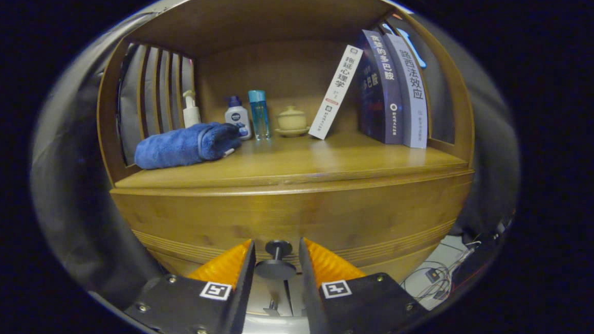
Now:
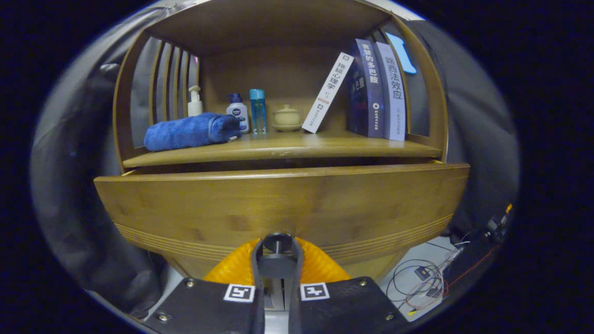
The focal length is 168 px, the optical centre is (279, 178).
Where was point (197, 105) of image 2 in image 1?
[193, 112]
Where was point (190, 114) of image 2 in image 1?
[186, 122]
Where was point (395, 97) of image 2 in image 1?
[415, 97]
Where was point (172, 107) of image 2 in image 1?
[165, 115]
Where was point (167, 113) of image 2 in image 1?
[159, 123]
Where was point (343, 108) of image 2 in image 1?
[354, 106]
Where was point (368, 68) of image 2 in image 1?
[381, 62]
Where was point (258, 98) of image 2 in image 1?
[259, 101]
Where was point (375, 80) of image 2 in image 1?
[391, 76]
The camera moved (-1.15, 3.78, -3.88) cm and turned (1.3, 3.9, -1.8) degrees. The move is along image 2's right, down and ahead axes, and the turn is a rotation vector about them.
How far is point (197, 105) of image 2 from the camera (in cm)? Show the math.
Same point in image 1: (193, 112)
Lens distortion: too large to triangulate
Estimated depth ~ 39.0 cm
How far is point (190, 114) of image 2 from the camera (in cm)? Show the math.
Same point in image 1: (186, 122)
Lens distortion: too large to triangulate
Estimated depth ~ 39.3 cm
